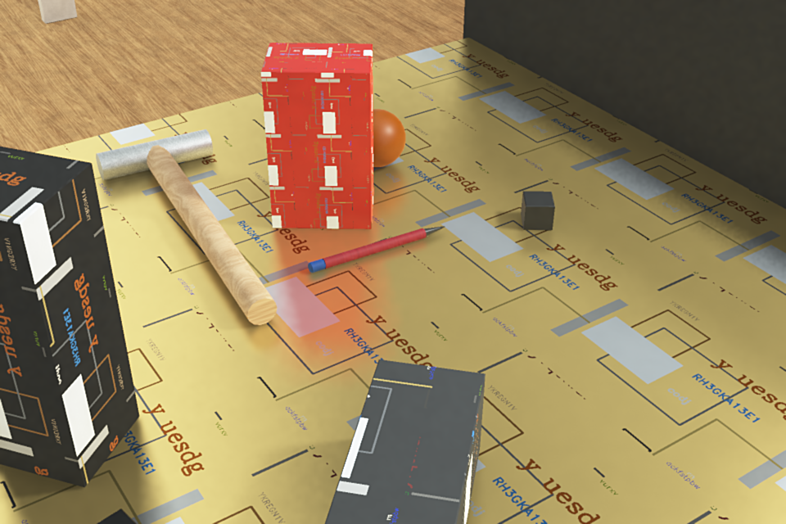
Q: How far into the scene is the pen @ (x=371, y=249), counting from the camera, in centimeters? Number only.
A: 87
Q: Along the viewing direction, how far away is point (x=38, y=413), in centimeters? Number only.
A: 63
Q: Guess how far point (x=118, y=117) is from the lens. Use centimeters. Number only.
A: 302
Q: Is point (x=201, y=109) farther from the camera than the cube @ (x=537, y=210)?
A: Yep.
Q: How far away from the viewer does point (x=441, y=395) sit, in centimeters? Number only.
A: 63
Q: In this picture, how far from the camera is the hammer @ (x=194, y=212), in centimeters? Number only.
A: 89
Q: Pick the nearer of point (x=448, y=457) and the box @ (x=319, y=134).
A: point (x=448, y=457)
